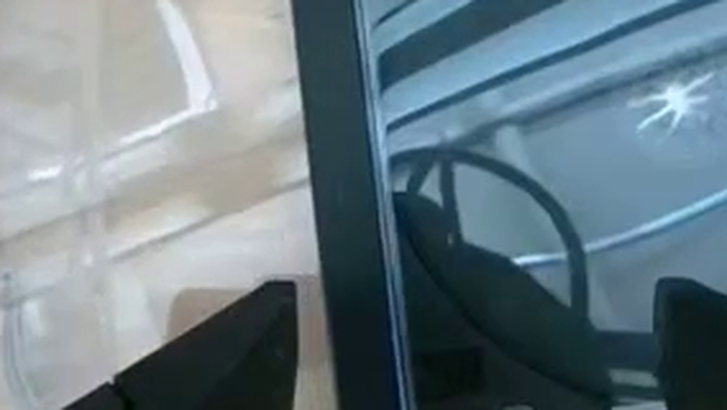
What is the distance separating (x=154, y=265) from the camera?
0.18 metres

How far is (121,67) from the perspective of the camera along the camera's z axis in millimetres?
181

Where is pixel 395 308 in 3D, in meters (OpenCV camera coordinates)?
(0.007, 0.022, 0.176)

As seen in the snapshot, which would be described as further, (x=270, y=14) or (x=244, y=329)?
(x=270, y=14)

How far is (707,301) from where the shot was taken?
95 millimetres

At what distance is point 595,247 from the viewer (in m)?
0.17

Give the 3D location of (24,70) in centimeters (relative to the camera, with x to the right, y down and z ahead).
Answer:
(-7.4, -3.0, 18.1)

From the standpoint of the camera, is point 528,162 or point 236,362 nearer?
point 236,362

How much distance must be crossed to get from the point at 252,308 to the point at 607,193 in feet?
0.34

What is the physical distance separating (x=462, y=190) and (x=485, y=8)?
0.132ft

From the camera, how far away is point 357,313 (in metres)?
0.18

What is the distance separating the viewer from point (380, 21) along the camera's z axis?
179 mm

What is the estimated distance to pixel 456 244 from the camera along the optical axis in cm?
17.6

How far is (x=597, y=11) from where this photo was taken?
0.18m

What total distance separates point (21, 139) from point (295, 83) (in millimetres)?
61

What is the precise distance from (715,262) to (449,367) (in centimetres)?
6.1

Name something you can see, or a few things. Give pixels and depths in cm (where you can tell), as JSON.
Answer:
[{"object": "clear tub", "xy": [34, 188]}, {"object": "dark square case", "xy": [671, 108], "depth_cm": 17.6}]
